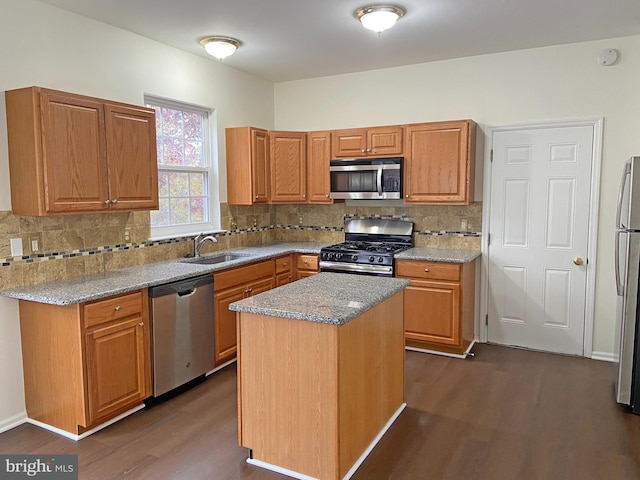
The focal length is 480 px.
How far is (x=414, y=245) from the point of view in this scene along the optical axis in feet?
15.9

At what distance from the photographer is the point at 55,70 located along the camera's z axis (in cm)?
316

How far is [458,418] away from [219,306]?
194 cm

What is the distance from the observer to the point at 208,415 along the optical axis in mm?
3129

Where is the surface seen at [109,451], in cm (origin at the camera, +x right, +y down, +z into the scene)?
(-119, 119, 269)

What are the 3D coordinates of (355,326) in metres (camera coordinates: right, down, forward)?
(0.18, 0.44, 2.42)

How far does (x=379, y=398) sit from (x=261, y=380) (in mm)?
738

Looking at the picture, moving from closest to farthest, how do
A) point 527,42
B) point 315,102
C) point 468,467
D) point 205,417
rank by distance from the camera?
point 468,467, point 205,417, point 527,42, point 315,102

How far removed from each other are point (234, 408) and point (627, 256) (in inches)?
109

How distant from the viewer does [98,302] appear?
282 centimetres

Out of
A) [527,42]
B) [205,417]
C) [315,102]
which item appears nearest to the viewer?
[205,417]

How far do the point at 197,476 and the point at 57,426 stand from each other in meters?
1.07

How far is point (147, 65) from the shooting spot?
3848mm

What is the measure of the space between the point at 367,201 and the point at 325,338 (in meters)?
2.94

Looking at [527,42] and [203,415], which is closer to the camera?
[203,415]

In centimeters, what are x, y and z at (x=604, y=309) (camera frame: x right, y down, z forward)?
(243, 59, 408)

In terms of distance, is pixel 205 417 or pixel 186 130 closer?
pixel 205 417

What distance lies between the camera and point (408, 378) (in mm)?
3742

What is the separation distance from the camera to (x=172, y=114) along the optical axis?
426 cm

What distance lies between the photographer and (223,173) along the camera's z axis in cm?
478

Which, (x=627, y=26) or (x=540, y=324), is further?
(x=540, y=324)

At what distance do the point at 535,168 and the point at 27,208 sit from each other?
3.94m

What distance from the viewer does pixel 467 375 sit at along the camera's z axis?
3.79 m
